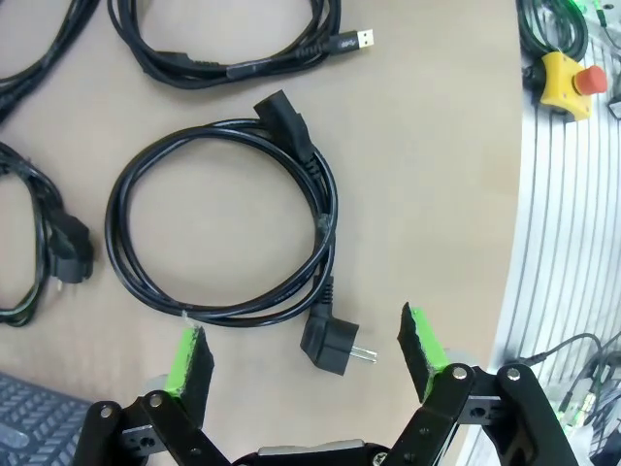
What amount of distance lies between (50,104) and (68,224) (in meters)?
0.107

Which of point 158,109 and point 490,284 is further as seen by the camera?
point 490,284

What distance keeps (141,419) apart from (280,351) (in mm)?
169

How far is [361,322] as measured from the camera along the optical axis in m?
0.254

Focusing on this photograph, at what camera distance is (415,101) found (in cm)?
24.0

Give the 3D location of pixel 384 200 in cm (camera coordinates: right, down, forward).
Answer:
(5.2, -2.7, 24.5)

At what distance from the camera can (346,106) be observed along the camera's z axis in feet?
0.773

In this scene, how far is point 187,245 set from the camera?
23.6cm

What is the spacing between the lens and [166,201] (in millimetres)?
232

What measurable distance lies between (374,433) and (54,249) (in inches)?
11.32

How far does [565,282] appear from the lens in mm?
431

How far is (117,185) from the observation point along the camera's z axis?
0.217 meters

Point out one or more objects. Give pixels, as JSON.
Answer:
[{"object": "cable", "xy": [329, 223]}]

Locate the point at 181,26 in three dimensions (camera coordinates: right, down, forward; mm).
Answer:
(-96, -157, 217)

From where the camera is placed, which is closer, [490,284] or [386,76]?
[386,76]

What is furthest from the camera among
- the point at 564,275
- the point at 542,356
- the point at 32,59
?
the point at 564,275

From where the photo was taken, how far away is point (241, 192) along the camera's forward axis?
0.236 m

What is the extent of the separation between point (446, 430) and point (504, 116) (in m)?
0.260
